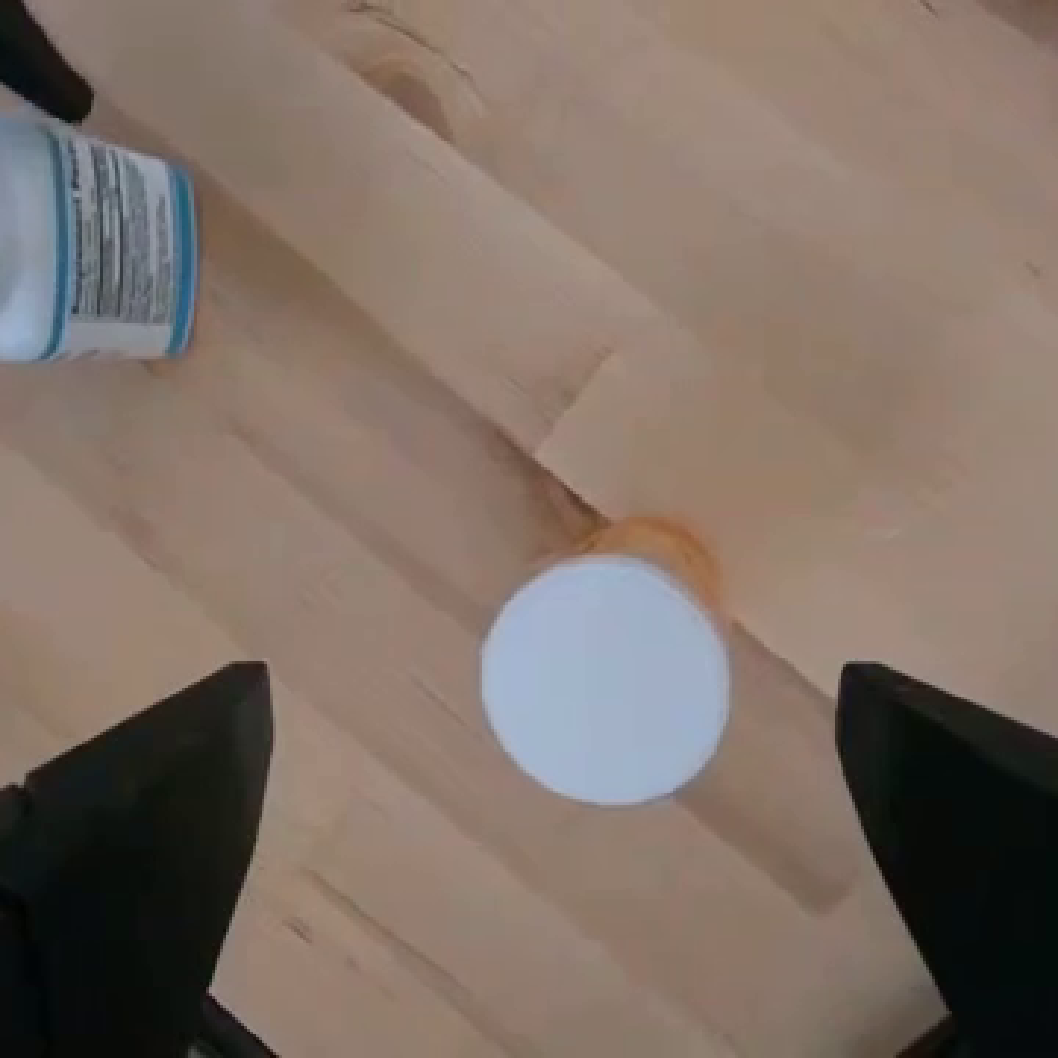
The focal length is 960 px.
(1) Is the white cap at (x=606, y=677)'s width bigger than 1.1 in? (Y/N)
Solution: Y.
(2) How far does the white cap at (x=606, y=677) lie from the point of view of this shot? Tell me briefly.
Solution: The camera is 6.6 in from the white cap at (x=606, y=677).
